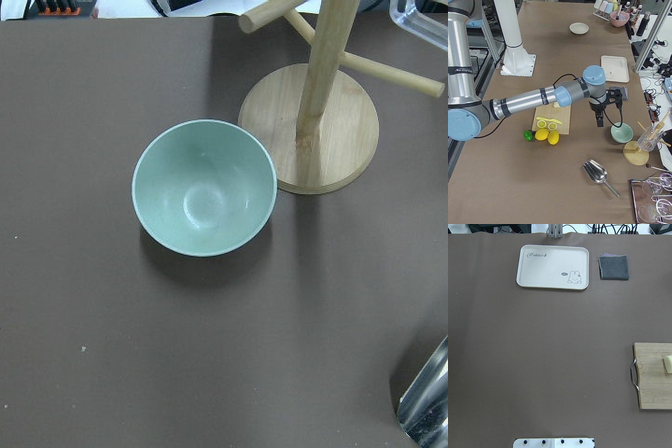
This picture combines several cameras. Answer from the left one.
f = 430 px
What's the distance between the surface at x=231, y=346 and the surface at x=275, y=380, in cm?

5.1 cm.

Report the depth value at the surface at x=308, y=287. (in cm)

42.6 cm.

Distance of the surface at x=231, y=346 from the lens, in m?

0.416 m.

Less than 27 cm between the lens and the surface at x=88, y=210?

No.

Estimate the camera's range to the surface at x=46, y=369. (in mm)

420 mm.

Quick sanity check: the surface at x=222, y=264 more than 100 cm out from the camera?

No.

